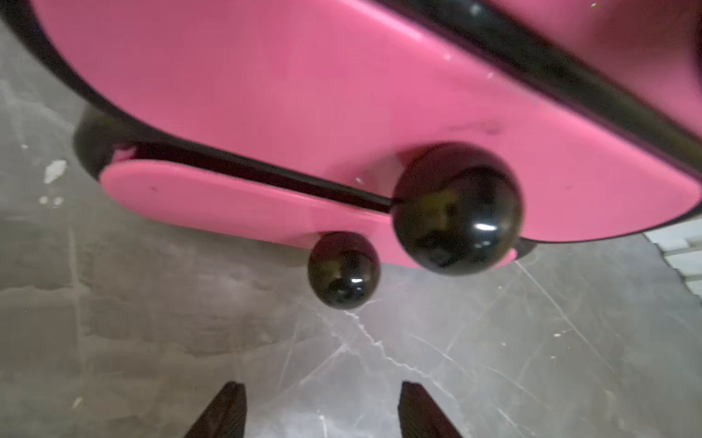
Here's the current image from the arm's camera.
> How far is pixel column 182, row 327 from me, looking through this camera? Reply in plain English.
That's 12.0 centimeters.
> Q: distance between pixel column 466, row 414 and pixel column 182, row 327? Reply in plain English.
Roughly 15.9 centimeters in a straight line.
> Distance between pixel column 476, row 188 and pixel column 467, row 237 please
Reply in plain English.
Somewhere around 1.0 centimeters.
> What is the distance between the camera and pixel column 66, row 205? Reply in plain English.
The depth is 11.2 centimeters.
